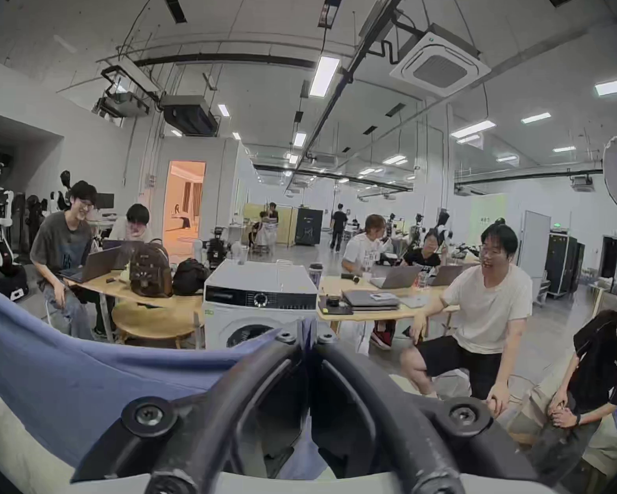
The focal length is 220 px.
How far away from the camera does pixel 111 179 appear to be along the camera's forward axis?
3880 mm

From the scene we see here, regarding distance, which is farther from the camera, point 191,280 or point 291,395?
point 191,280

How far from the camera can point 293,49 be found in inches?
115.65

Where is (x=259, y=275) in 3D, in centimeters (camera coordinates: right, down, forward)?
(-28.7, 17.0, 129.2)

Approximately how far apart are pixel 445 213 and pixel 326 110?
3365mm

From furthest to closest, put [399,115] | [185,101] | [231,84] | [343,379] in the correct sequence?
[399,115] → [231,84] → [185,101] → [343,379]

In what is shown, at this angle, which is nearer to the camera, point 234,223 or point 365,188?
point 234,223

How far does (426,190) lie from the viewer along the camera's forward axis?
5506mm

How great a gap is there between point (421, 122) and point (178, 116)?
6576mm

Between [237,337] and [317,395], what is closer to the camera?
[317,395]

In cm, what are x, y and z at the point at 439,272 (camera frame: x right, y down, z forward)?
(109.5, 23.5, 167.4)

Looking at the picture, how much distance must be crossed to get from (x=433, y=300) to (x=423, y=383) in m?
0.497

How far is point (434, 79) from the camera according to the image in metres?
2.112

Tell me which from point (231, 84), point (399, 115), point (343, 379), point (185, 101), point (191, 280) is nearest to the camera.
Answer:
point (343, 379)

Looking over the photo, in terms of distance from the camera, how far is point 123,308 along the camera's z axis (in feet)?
4.147

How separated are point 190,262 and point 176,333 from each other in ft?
1.576

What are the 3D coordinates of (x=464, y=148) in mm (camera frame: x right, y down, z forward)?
(4991, -3001, 5502)

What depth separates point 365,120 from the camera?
6.914m

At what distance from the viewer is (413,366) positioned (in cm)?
107.0

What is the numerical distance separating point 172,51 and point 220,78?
171.1cm

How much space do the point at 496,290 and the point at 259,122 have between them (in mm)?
7616

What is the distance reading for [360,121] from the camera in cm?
697.4

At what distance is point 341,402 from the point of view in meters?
0.069
